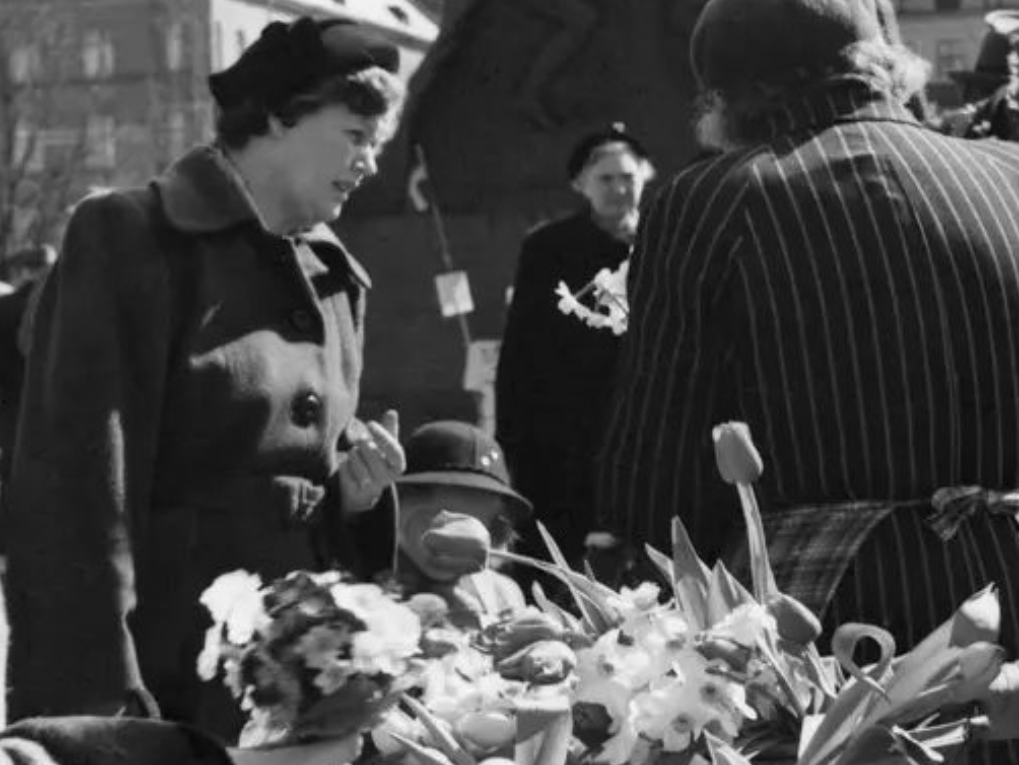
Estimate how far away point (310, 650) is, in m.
1.937
